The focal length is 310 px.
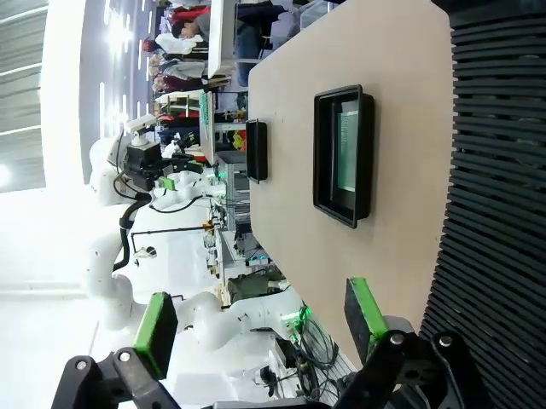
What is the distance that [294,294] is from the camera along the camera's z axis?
1.109 m

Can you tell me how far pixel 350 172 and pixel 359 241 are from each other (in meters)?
0.106

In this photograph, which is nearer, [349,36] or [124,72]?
[349,36]

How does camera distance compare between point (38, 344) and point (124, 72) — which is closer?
point (38, 344)

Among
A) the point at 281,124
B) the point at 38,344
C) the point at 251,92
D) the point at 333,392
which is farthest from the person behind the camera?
the point at 38,344

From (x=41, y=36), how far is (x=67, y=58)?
695 mm

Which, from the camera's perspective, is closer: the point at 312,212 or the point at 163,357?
the point at 163,357

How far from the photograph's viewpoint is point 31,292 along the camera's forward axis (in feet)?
12.068

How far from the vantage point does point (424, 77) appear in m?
0.285

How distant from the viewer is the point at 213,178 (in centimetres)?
307.9

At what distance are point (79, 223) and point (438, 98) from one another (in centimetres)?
465.5

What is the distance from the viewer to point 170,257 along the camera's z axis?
2724 millimetres

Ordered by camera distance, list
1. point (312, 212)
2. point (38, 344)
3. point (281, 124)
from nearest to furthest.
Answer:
point (312, 212) < point (281, 124) < point (38, 344)

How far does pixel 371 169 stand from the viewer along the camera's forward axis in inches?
15.89

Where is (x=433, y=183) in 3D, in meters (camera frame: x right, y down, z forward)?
(0.168, -0.029, 0.297)

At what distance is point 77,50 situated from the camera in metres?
3.158

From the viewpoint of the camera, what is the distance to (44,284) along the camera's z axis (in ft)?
12.360

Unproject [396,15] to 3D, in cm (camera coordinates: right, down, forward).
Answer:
(14.6, -23.7, 30.0)

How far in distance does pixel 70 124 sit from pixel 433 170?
4457 mm

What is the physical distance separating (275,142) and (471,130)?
61.5cm

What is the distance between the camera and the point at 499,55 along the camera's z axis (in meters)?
0.173

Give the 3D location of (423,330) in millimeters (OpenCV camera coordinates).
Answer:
(162, 130, 293)

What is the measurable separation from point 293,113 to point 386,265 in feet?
1.337
